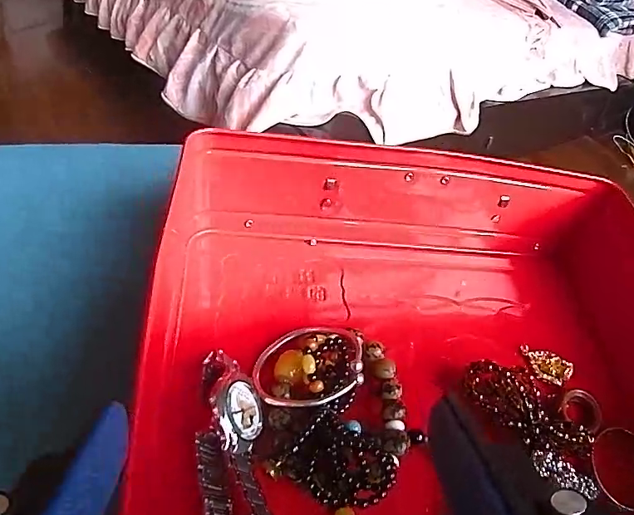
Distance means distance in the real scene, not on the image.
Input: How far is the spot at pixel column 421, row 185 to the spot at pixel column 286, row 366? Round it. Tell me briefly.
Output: 12 centimeters
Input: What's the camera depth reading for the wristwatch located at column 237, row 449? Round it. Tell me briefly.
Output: Approximately 18 centimeters.
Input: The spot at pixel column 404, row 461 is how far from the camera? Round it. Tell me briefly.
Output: 20 centimeters.
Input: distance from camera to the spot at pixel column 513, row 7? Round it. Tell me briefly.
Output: 112 centimeters.
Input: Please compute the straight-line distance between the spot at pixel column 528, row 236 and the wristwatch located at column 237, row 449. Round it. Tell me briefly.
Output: roughly 22 centimeters
